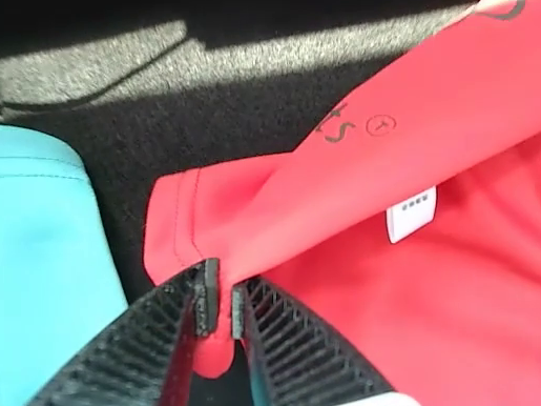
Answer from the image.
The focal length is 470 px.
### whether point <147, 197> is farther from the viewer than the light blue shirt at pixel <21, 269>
Yes

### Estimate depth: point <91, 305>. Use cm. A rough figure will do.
18cm

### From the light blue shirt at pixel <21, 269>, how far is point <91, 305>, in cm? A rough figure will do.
3cm

